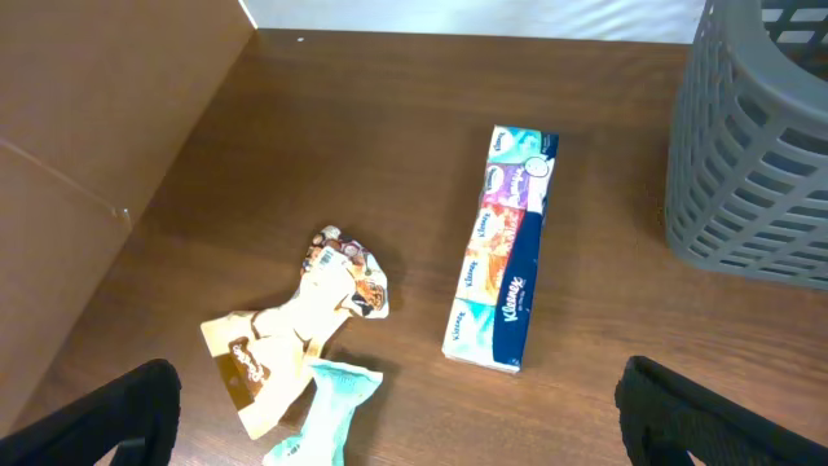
Q: Would pushing the teal packet at <349, 382> to the left, as seen from the camera, move it toward the long tissue pack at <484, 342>?
A: no
Q: To keep a tool well away from the long tissue pack, on which side of the teal packet at <349, 382> should it wait, left or right in the image?
A: left
